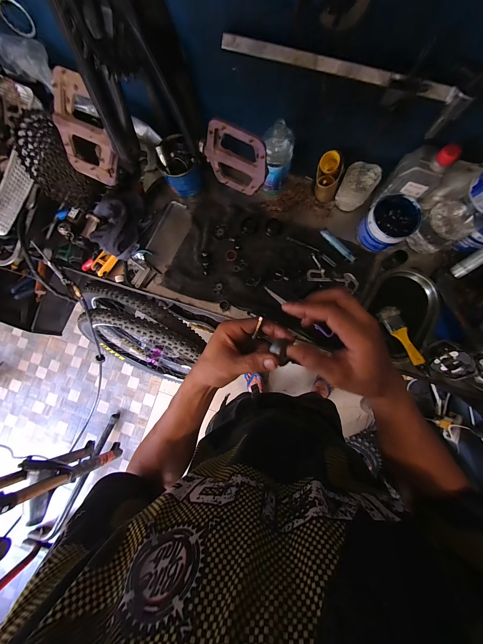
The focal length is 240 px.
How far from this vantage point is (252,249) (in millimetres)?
608

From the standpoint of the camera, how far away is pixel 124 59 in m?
0.225

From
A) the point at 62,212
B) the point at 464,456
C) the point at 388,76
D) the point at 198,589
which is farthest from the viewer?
the point at 464,456

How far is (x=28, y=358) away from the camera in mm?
1529

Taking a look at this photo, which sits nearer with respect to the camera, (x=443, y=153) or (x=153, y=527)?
(x=153, y=527)

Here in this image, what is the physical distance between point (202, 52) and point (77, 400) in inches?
67.20

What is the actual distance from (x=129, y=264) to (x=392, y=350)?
2.232 ft

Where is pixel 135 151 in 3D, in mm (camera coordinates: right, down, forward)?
(-137, -220, 305)

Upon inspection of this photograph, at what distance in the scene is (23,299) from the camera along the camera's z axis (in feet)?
2.685

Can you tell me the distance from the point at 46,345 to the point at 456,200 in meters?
2.061

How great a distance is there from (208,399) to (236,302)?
282 millimetres

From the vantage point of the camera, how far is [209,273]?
0.603 metres

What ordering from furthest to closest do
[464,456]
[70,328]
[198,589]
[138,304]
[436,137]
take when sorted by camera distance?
[70,328] > [464,456] > [138,304] > [436,137] > [198,589]

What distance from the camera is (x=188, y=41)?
1.371 ft

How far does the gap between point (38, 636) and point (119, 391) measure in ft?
4.790

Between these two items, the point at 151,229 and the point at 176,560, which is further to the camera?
the point at 151,229

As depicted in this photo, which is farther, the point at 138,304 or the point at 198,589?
the point at 138,304

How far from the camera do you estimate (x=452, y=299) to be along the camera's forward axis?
527 mm

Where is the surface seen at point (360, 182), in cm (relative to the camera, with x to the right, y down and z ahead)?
(28.4, -33.3, 56.3)

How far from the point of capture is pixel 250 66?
43.1cm

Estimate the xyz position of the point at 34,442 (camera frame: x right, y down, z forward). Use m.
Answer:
(-1.265, 0.736, 1.445)

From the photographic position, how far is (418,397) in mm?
1060

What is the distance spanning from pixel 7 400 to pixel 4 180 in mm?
1601
